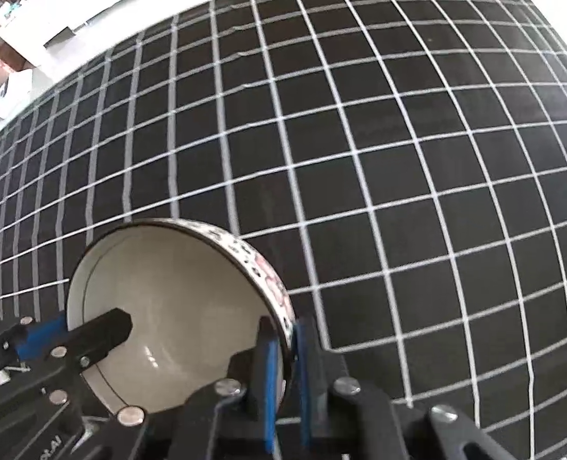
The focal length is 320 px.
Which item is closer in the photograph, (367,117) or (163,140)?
(367,117)

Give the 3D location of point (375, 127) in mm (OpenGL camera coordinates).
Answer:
(74, 83, -237)

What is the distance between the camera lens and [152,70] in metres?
0.30

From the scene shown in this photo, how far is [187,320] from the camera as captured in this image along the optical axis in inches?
5.43

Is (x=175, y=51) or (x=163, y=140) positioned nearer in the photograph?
(x=163, y=140)

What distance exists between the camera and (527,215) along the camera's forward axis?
0.20 m

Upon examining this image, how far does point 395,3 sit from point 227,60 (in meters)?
0.20

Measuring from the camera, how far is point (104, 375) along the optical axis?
0.392 feet

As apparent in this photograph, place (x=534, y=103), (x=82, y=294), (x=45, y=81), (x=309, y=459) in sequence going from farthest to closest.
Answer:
(x=45, y=81)
(x=534, y=103)
(x=309, y=459)
(x=82, y=294)

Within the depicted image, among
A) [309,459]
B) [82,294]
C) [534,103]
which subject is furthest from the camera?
[534,103]

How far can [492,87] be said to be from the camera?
0.23 meters

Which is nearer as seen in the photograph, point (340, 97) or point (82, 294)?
point (82, 294)

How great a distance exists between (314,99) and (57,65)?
5.184 feet

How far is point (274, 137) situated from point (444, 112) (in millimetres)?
147

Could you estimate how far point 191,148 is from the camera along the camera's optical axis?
10.45 inches

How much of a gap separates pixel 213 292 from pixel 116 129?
0.26m

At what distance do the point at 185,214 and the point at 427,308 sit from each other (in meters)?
0.20

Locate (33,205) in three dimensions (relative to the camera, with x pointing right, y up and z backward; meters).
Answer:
(-0.312, 0.034, -0.301)

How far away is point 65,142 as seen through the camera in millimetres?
311

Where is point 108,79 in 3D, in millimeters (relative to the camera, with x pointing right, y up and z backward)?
(-220, 193, -321)

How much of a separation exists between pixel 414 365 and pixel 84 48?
5.343ft

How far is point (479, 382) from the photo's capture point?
17.7cm

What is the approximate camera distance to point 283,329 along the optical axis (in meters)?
0.10
